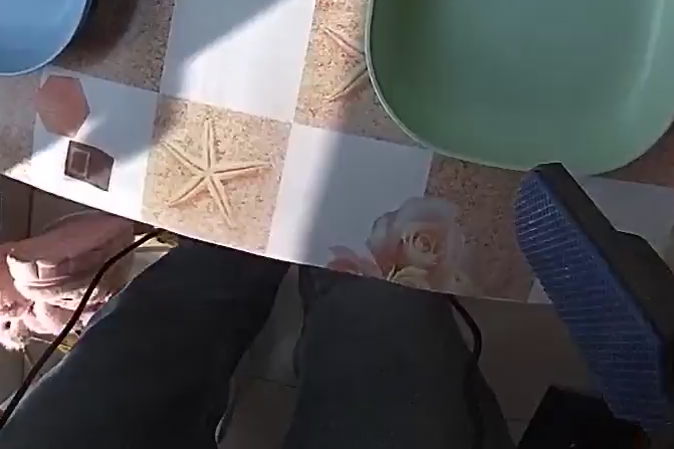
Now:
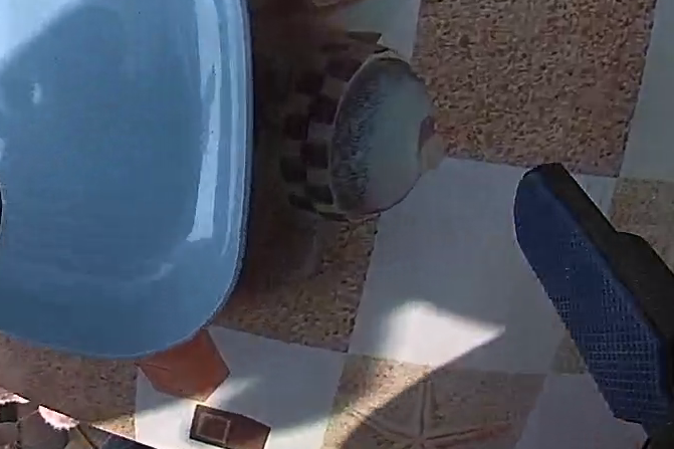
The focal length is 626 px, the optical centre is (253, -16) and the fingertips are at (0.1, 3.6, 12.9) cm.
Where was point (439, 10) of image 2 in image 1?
out of view
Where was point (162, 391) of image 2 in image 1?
[49, 131]
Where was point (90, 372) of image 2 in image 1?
[7, 121]
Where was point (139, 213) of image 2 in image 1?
out of view
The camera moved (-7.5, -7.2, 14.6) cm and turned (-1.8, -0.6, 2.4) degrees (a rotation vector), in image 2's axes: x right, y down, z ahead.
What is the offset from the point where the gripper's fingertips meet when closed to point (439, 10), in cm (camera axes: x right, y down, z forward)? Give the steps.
In image 1: out of view, so can't triangulate
Depth: about 16.8 cm
Right of the camera = (x - centre x) * depth / focal length = (439 - 253) * 16.8 / 626 = 5.0 cm
Down from the camera = (y - centre y) * depth / focal length = (10 - (-16)) * 16.8 / 626 = 0.7 cm
Offset = (right, down, depth) - fingertips = (5.0, 0.7, 16.8) - (0.1, 3.6, 12.9) = (4.9, -2.9, 3.9) cm
Would closing now pinch that exact spot? no
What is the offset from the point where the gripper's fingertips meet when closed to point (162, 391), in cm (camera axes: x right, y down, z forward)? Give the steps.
In image 1: (49, 131)
Lens distortion: too large to triangulate
Depth: about 19.6 cm
Right of the camera: about -3.4 cm
Down from the camera: about 15.2 cm
Offset = (right, down, depth) - fingertips = (-3.4, 15.2, 19.6) - (0.1, 3.6, 12.9) = (-3.5, 11.6, 6.7) cm
Would closing now pinch that exact spot? no
